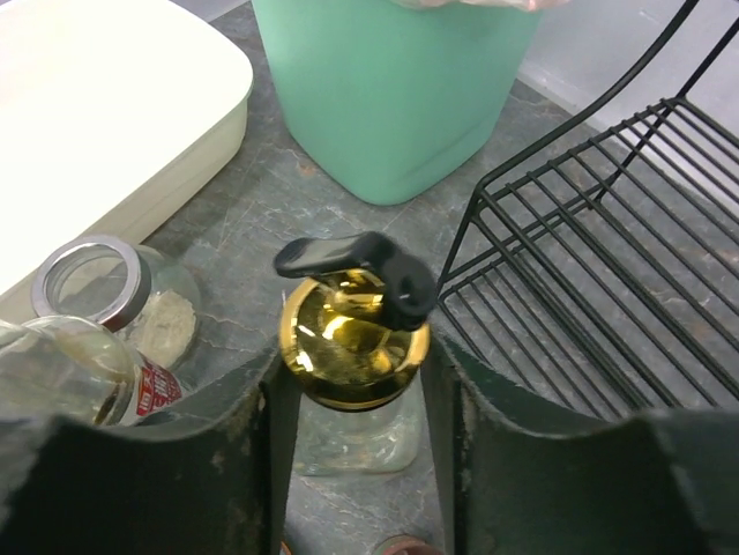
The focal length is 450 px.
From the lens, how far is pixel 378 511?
0.324 meters

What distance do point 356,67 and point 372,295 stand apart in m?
0.249

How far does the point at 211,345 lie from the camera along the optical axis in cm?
37.7

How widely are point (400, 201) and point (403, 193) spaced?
14mm

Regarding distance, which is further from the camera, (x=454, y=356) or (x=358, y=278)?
(x=454, y=356)

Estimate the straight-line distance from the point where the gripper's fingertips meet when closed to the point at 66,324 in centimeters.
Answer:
13.6

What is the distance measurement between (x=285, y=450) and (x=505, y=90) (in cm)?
37.9

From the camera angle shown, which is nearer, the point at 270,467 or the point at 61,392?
the point at 270,467

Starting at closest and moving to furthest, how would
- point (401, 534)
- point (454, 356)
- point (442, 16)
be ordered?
1. point (454, 356)
2. point (442, 16)
3. point (401, 534)

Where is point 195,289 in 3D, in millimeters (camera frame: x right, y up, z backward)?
(-148, -10, -389)

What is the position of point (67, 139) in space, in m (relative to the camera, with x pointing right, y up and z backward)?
(-0.315, 0.145, -0.468)

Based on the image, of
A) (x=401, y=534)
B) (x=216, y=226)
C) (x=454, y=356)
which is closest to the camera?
(x=454, y=356)

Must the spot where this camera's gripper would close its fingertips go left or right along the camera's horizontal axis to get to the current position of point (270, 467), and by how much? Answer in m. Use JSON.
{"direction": "left", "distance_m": 0.017}

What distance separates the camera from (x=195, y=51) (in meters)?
0.459

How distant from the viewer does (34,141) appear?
0.465 m

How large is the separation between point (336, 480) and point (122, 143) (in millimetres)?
395

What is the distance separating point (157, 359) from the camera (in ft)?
1.105

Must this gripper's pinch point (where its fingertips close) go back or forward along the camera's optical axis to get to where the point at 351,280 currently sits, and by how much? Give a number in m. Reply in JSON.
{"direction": "back", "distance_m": 0.062}

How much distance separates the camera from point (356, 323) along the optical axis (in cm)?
10.4

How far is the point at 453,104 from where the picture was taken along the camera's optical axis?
13.19 inches

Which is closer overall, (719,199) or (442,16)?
(442,16)

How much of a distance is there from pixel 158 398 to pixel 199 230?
0.224 m

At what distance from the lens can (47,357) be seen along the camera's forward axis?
0.176 metres

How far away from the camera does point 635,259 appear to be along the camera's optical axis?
0.419 meters

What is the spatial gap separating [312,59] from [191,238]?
201 millimetres

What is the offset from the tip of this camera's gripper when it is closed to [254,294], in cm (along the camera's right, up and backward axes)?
(-9.7, 0.4, -24.8)

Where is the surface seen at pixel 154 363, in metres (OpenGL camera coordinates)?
(-0.118, -0.047, -0.247)
